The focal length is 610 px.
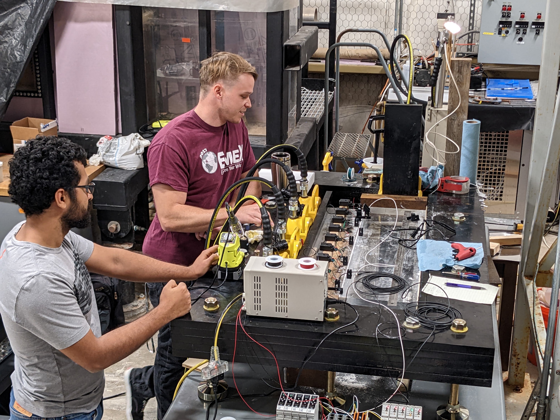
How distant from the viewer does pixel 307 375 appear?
6.70 ft

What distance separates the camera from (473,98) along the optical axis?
15.8ft

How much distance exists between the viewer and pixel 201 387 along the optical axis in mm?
1941

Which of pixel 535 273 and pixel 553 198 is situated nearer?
pixel 535 273

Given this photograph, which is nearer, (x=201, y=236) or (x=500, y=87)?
(x=201, y=236)

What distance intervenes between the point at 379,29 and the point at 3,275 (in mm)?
5231

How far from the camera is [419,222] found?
8.60 feet

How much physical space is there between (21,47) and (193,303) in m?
2.58

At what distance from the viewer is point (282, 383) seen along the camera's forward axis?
203cm

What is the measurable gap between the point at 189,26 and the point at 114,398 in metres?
2.48

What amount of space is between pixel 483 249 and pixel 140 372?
1444mm

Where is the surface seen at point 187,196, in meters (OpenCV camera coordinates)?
(-0.39, -0.06, 2.57)

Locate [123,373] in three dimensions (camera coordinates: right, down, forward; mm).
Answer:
(-870, 907, 3357)

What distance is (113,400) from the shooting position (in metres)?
3.15

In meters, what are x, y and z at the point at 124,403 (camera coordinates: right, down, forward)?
(-0.80, 0.99, 3.11)

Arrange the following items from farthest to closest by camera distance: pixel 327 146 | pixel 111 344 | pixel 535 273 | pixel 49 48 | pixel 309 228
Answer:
pixel 327 146 → pixel 49 48 → pixel 535 273 → pixel 309 228 → pixel 111 344

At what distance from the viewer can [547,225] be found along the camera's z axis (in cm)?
509

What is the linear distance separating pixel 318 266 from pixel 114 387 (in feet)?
6.54

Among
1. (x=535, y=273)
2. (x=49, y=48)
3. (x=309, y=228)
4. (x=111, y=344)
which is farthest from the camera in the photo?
(x=49, y=48)

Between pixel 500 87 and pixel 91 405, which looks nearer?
pixel 91 405

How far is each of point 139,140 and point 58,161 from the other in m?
2.22

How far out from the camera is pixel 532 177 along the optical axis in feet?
10.0

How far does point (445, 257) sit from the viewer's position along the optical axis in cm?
221
